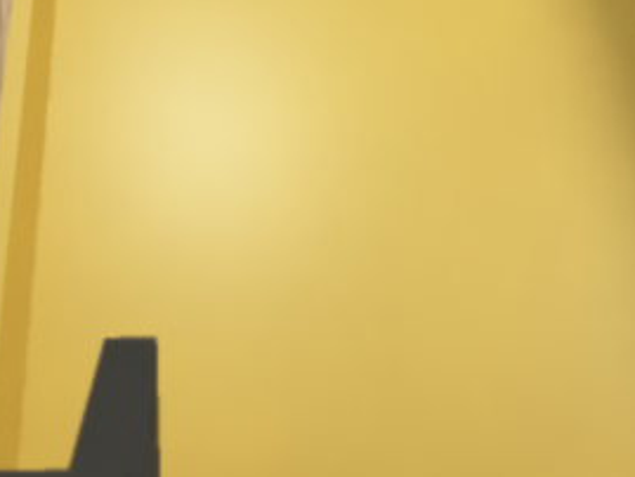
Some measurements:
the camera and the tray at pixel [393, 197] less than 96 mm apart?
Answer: Nope
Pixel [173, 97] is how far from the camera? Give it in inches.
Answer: 7.9 in
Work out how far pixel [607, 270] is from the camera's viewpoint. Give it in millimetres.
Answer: 187 mm
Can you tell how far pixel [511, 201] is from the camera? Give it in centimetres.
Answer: 19.3 cm
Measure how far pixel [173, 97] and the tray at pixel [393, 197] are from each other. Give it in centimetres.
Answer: 6.6 cm
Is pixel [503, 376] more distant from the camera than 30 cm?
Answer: Nope
